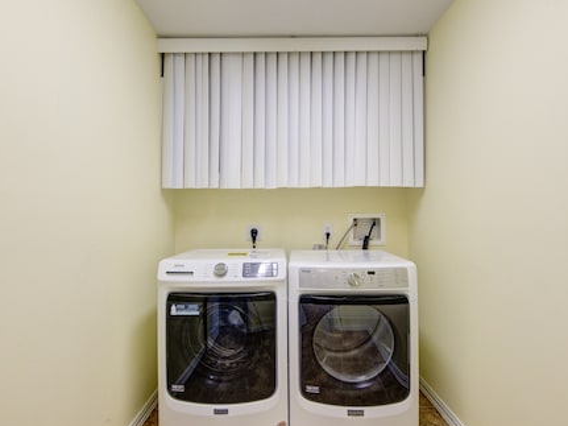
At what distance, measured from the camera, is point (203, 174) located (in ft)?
6.93

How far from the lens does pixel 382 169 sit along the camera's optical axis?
2.10 metres

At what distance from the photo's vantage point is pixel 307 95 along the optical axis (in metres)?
2.11

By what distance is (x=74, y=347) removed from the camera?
1211 mm

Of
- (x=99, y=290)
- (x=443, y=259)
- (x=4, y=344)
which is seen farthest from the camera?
(x=443, y=259)

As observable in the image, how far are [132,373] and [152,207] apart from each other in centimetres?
95

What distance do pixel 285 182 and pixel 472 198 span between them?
3.67 feet

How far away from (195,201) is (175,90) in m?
0.79

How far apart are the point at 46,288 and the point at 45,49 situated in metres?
0.82

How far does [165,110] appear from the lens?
2097 millimetres

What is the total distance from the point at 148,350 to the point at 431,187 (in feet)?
6.66

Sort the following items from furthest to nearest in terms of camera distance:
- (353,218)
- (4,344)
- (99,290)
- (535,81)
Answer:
1. (353,218)
2. (99,290)
3. (535,81)
4. (4,344)

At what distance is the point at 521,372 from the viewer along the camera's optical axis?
3.89 feet

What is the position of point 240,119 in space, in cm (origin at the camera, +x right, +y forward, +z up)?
(-29, 211, 64)

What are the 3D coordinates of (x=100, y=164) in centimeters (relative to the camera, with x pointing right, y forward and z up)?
(-81, 139, 22)

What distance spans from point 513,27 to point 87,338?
2.18 m

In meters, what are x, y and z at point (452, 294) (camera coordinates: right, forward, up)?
(0.95, 1.70, -0.46)

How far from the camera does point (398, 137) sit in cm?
208

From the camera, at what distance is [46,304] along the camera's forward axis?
1.08m

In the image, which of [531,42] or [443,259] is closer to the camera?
[531,42]

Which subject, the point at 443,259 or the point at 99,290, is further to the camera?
the point at 443,259

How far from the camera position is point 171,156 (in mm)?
2090

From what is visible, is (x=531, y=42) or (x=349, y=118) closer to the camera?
(x=531, y=42)
